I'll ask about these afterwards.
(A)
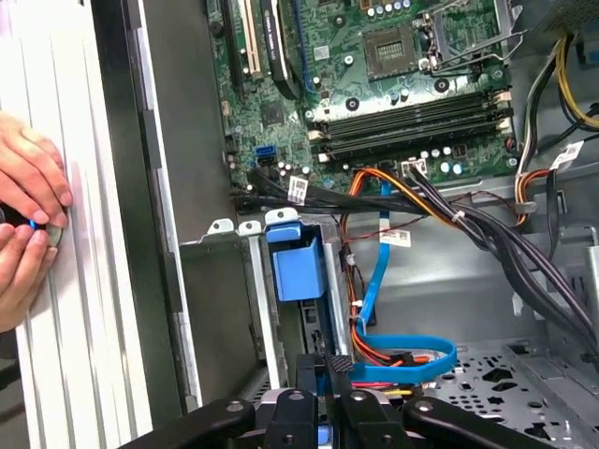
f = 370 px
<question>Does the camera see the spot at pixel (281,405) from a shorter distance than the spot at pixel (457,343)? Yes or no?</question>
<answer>yes</answer>
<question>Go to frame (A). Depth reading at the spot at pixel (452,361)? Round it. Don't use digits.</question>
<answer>eighteen centimetres</answer>
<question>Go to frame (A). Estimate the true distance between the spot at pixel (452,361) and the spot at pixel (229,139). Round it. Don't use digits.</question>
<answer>twenty-six centimetres</answer>
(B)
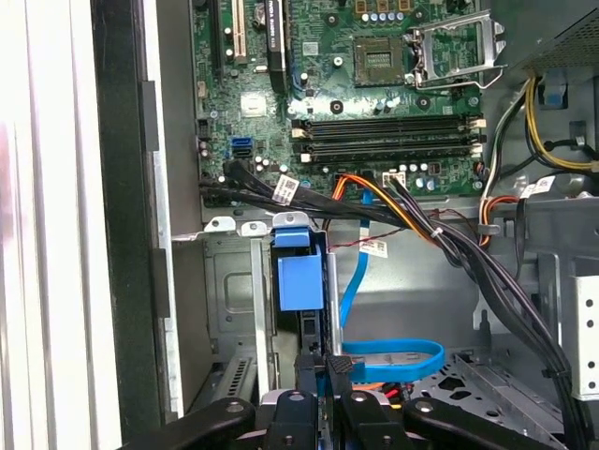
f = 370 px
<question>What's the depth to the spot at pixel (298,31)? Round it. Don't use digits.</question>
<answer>thirty-two centimetres</answer>
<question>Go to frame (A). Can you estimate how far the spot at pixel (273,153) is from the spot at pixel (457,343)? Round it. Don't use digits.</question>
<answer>twenty-four centimetres</answer>
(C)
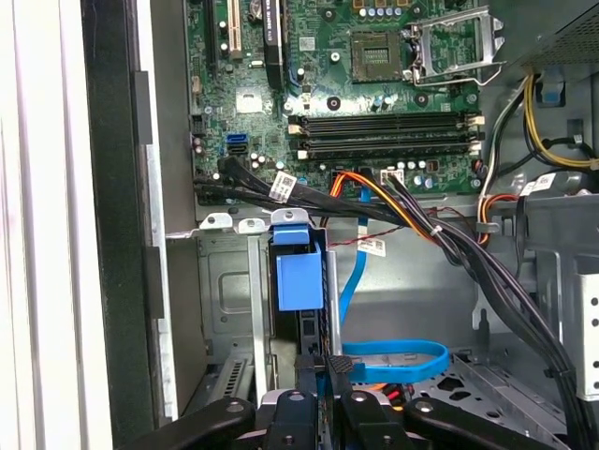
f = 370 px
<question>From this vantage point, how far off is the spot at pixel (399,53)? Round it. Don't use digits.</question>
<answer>thirty-one centimetres</answer>
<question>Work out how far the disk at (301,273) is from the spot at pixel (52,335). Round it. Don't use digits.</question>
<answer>twenty-nine centimetres</answer>
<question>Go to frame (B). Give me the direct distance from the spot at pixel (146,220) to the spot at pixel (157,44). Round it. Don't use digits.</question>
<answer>eight centimetres</answer>
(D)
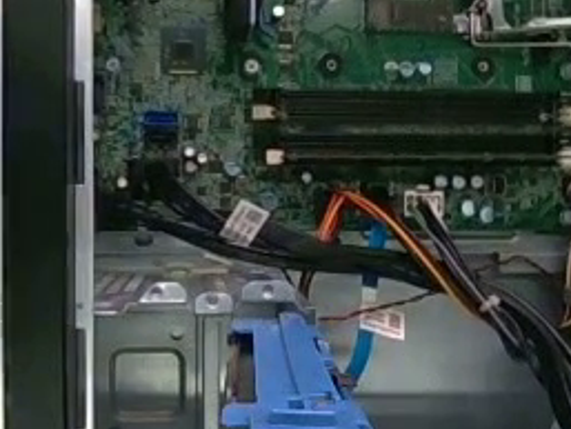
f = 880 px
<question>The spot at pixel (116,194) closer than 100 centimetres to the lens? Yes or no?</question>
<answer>yes</answer>
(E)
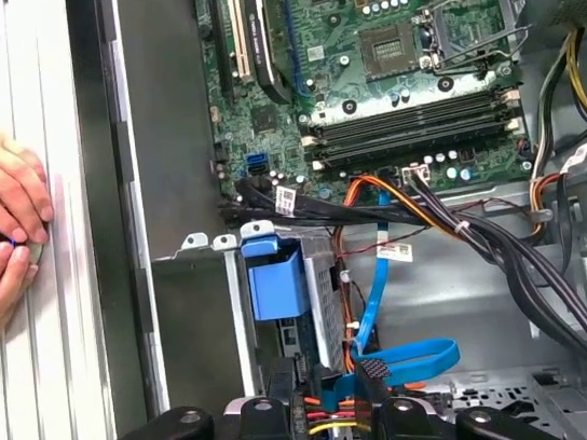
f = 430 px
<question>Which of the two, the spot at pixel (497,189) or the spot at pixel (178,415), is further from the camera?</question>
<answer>the spot at pixel (497,189)</answer>
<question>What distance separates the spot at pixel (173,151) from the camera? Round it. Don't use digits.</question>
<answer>thirty centimetres</answer>
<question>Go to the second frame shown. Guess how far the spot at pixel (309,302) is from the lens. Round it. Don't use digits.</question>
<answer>eighteen centimetres</answer>
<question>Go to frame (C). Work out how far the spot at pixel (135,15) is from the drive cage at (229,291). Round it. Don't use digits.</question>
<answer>twenty-three centimetres</answer>
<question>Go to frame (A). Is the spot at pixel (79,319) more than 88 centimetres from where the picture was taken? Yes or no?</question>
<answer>no</answer>
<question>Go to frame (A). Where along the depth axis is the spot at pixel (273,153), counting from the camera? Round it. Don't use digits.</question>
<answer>thirty-four centimetres</answer>
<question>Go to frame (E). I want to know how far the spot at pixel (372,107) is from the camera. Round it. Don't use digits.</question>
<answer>thirty-four centimetres</answer>
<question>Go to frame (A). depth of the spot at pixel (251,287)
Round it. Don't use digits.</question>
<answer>thirty-seven centimetres</answer>
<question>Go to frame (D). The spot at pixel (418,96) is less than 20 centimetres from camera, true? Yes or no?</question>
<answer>no</answer>
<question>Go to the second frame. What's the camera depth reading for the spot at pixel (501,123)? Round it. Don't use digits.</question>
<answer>thirty-one centimetres</answer>
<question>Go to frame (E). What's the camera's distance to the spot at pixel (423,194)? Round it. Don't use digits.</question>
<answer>twenty-eight centimetres</answer>
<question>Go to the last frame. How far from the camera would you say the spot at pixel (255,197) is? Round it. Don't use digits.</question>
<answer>thirty centimetres</answer>
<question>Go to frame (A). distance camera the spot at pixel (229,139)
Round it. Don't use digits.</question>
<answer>thirty-four centimetres</answer>
